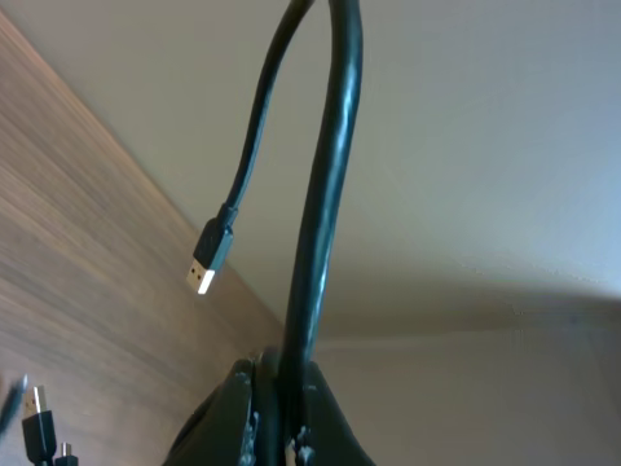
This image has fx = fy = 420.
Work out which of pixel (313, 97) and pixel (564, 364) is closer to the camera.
pixel (313, 97)
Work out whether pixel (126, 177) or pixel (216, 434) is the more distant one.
pixel (126, 177)
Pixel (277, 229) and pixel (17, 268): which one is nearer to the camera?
pixel (17, 268)
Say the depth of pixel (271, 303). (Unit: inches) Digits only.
35.9
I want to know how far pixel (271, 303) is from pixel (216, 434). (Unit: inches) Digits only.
34.0
